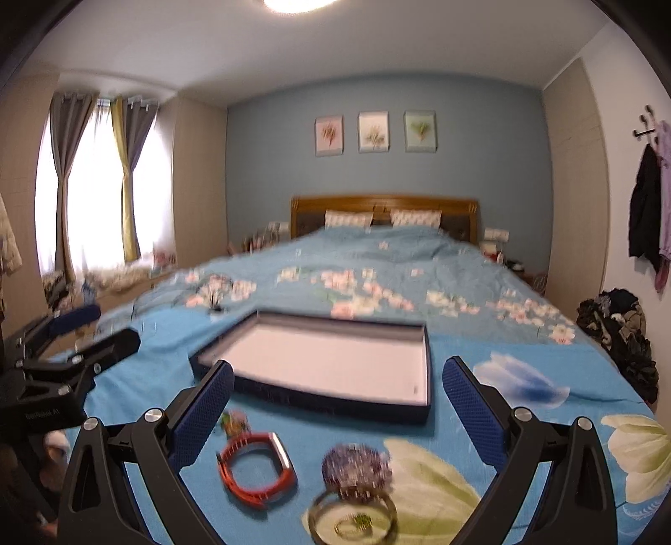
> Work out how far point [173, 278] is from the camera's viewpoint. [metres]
It's roughly 1.097 metres from the lens.
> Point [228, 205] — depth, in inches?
Point [228, 205] sits about 111.5 inches away.
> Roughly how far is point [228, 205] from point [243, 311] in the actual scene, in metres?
Just about 2.655 metres.
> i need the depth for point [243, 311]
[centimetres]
Roughly 66.4 centimetres from the viewpoint.
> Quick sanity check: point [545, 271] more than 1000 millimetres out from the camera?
yes
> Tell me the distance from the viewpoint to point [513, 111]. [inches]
Looks like 62.8 inches.
